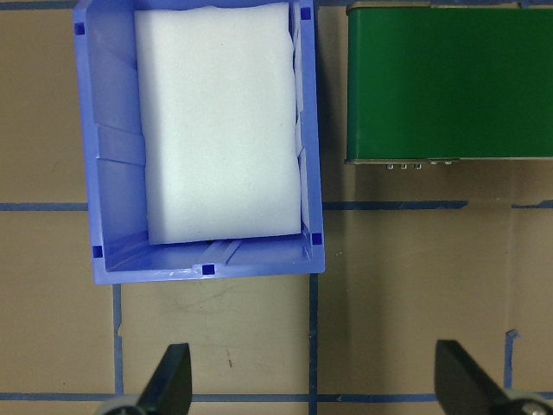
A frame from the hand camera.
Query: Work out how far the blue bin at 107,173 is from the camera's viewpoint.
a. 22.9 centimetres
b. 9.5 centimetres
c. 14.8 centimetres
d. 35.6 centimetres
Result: d.
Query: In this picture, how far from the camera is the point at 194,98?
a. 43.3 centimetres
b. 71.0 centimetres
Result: a.
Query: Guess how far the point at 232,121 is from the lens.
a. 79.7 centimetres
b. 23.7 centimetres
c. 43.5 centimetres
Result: c.
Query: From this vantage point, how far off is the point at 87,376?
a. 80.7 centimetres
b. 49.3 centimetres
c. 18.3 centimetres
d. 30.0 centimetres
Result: b.
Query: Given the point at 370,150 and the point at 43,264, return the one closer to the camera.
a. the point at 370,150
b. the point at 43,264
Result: a.
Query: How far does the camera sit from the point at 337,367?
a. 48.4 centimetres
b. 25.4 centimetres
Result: a.
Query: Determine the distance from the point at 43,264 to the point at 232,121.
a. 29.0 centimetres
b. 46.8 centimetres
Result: a.
